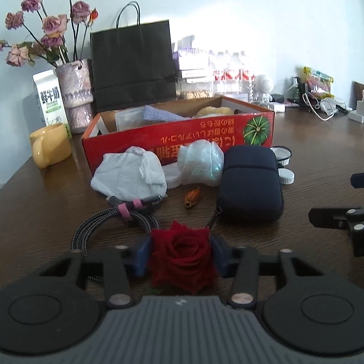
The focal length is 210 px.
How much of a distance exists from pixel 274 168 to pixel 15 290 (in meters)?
0.26

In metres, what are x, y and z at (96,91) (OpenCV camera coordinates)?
(-0.265, -0.285, 0.573)

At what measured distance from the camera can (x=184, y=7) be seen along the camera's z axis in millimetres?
566

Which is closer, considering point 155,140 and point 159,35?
point 155,140

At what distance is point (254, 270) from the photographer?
3.02 inches

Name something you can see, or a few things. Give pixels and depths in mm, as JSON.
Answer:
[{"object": "black zip case", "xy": [250, 182], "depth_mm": 219}, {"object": "yellow mug", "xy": [48, 146], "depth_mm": 380}, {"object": "red rose", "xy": [183, 260], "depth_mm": 127}, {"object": "crumpled white bag", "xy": [130, 173], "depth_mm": 265}, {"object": "wooden table", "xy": [316, 247], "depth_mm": 163}, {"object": "red cardboard box", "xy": [178, 134], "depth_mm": 313}]

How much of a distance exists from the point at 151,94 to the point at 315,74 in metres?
0.77

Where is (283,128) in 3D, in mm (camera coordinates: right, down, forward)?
(264, -141, 487)

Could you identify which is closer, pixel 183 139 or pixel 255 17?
pixel 183 139

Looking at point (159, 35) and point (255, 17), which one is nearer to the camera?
point (159, 35)

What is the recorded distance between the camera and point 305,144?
0.39 m

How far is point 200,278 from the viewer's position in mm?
129

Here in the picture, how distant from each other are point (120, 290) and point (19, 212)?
306 millimetres

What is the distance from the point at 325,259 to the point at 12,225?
0.39m

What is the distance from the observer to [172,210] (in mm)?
235

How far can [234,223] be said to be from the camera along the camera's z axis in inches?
8.15

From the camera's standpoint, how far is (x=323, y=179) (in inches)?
10.41

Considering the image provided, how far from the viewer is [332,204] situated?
0.700 feet
